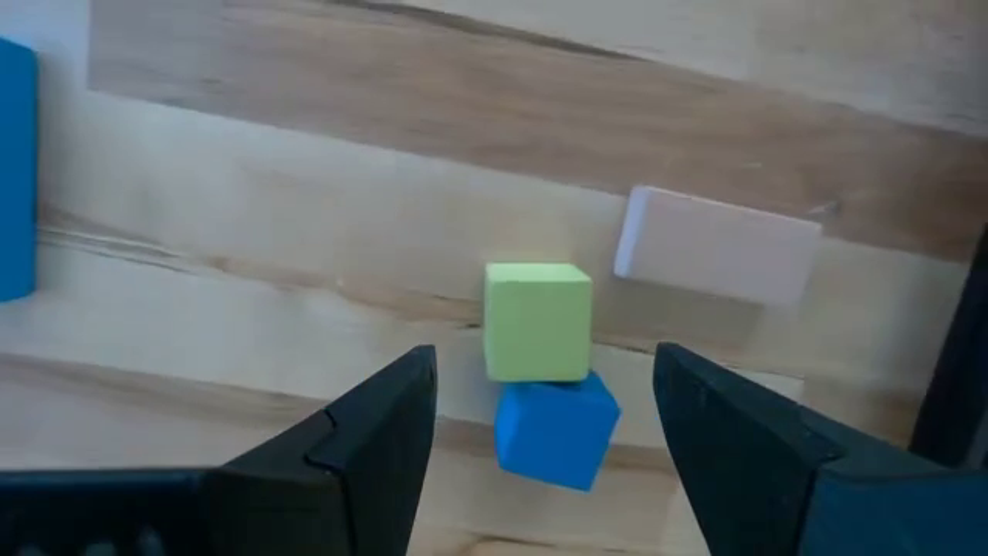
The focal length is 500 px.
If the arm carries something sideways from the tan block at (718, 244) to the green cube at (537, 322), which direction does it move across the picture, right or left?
left
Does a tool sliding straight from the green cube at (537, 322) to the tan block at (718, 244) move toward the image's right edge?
yes
